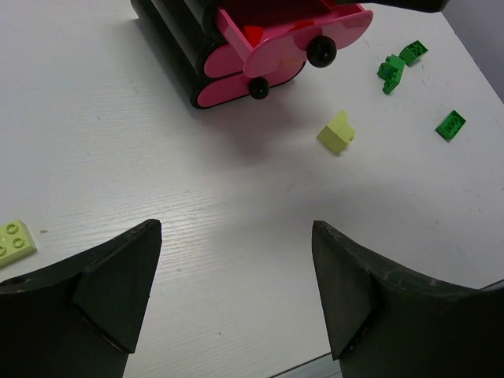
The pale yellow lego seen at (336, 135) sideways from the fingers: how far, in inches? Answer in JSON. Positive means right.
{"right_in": 5.3}
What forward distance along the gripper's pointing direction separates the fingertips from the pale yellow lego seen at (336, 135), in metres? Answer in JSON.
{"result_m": 0.263}
